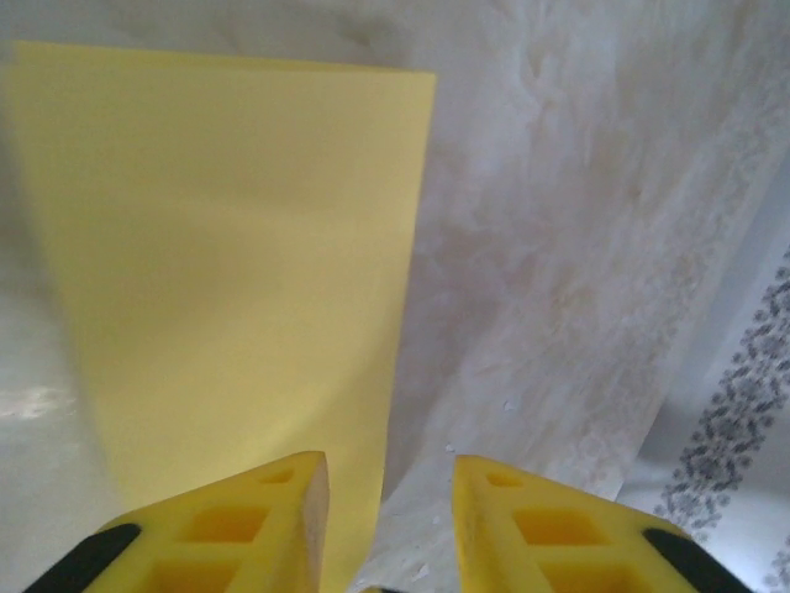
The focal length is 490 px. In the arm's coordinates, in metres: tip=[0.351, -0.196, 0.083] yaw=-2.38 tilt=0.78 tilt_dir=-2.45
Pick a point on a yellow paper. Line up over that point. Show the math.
Yellow paper: pixel (224, 203)
Spot straight below the gripper: (225, 341)
Error right in the picture ≈ 0.005 m
Error up in the picture ≈ 0.039 m
Picture right, in the arm's axes = (cos(yaw), sin(yaw)) = (cos(-2.38), sin(-2.38)) = (-0.724, -0.690)
Picture up, in the arm's axes = (-sin(yaw), cos(yaw)) = (0.690, -0.724)
Move = error right × picture right + error up × picture up = 0.005 × (-0.724, -0.690) + 0.039 × (0.690, -0.724) = (0.023, -0.032) m
Target = tip + move = (0.351, -0.196) + (0.023, -0.032) = (0.374, -0.228) m
Distance to move = √(0.023² + (-0.032)²) = 0.039 m
Lined up to begin with (within 0.02 m)? 0.039 ≥ 0.02, so no
